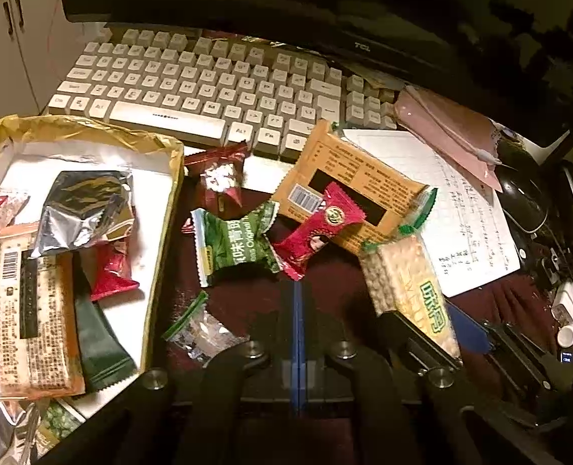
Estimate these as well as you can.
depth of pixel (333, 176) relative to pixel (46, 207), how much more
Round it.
about 7 centimetres
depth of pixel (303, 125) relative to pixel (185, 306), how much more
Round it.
about 7 centimetres
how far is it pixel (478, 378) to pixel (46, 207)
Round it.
about 34 centimetres
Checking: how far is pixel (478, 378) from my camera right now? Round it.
about 20 centimetres
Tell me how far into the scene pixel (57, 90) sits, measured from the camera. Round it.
about 21 centimetres
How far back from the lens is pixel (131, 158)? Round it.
about 22 centimetres
